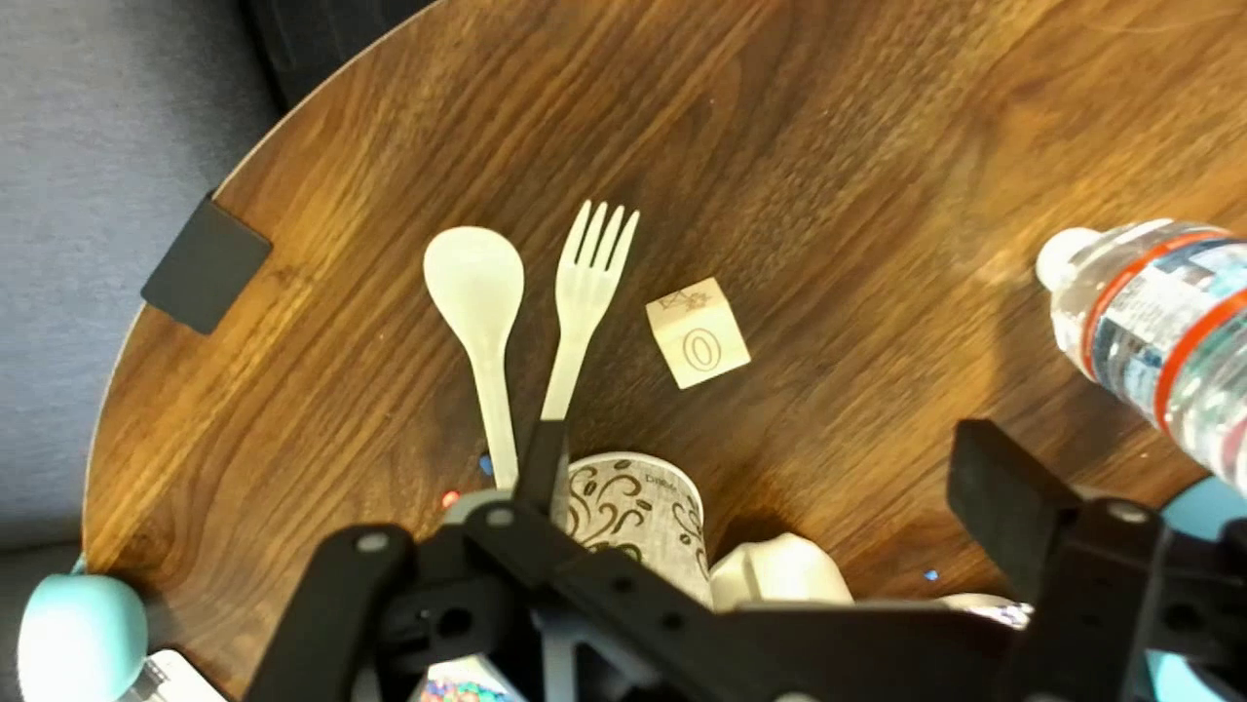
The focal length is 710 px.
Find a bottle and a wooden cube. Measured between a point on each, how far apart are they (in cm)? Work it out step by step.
Bottle: pixel (1150, 317), depth ≈ 21.9 cm
Wooden cube: pixel (699, 337), depth ≈ 27.4 cm
Gap in the image plane ≈ 13.3 cm
Depth gap = 27.4 - 21.9 = 5.5 cm
Straight-line distance = sqrt(gap in the image plane^2 + depth gap^2) = sqrt(13.3^2 + 5.5^2) = 14.4 cm
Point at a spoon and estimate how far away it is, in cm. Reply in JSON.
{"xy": [474, 278], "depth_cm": 27.4}
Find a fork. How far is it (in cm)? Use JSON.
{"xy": [590, 278], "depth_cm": 28.3}
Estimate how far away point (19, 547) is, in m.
1.131
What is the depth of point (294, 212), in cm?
26.5
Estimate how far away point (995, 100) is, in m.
0.265
